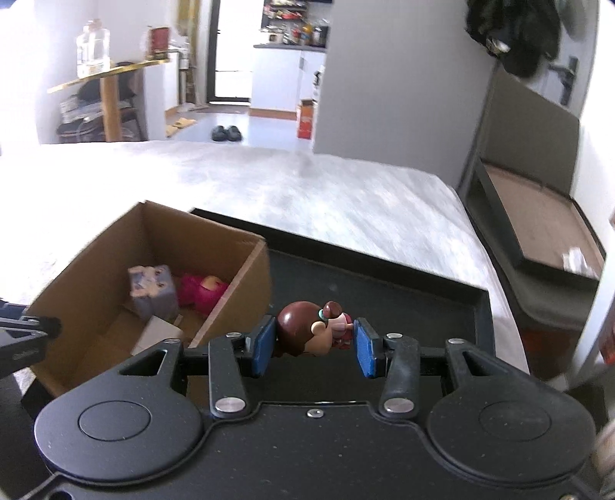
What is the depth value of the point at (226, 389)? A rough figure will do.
6 cm
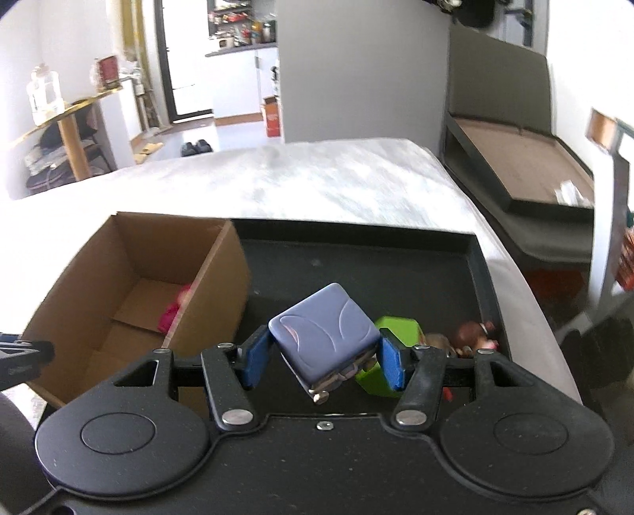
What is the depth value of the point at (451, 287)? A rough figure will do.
28 cm
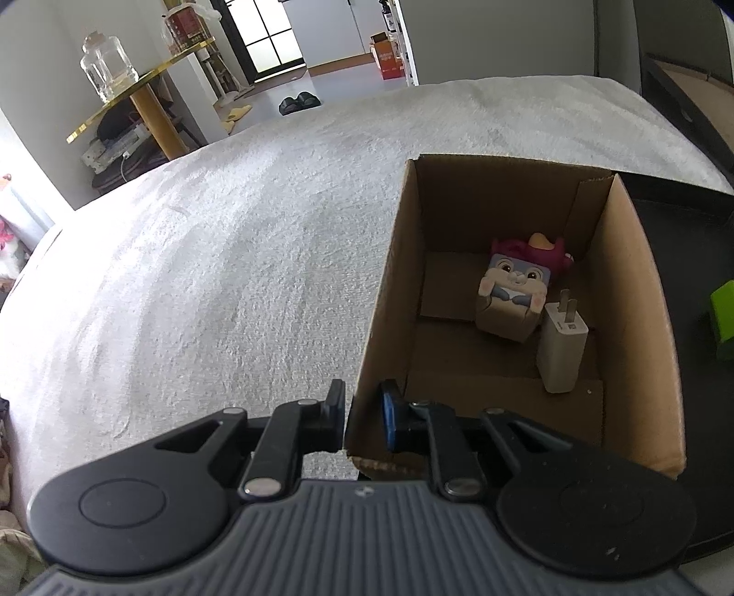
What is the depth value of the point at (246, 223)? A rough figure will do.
37 cm
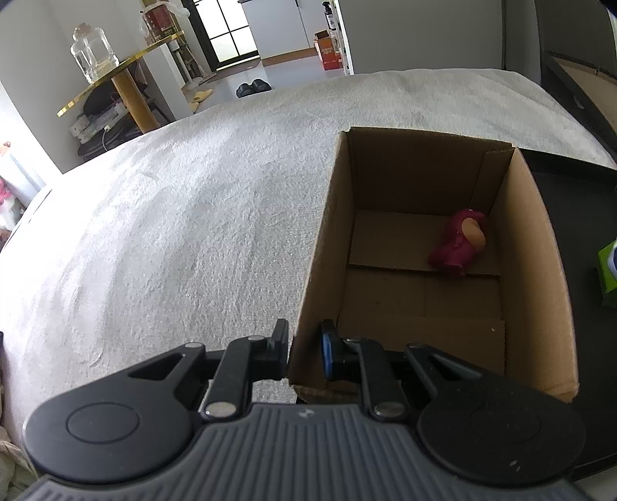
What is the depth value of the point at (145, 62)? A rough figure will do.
104 cm
